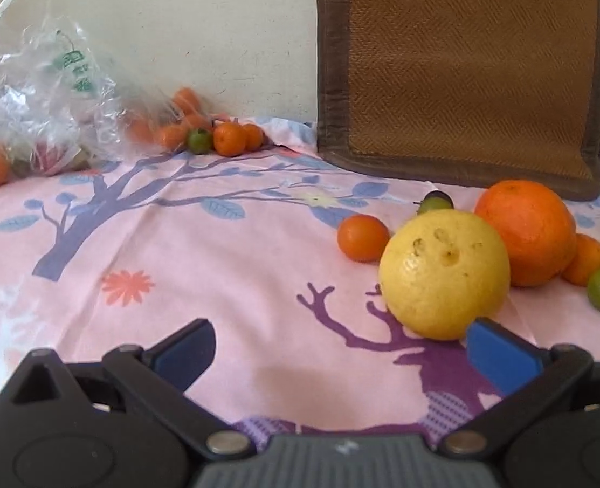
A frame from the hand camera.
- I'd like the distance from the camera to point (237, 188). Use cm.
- approx. 33.2 centimetres
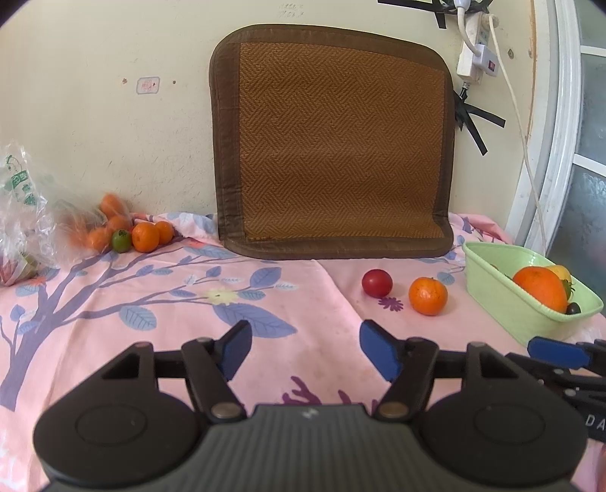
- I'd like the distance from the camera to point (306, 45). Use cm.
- approx. 29.5 centimetres
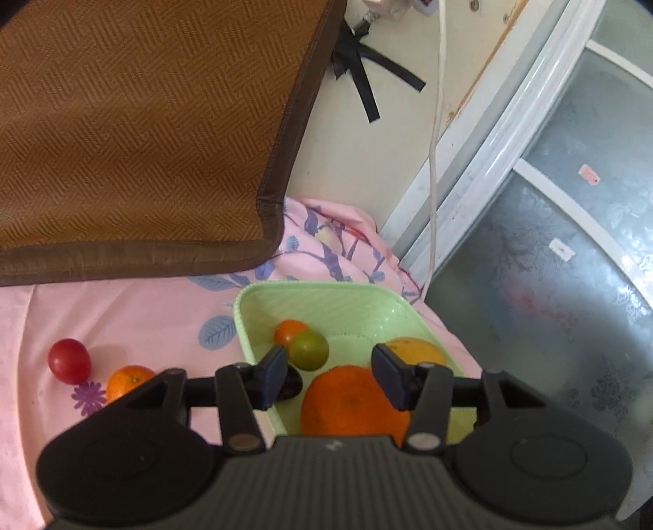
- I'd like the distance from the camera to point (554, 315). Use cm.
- approx. 34.4 centimetres
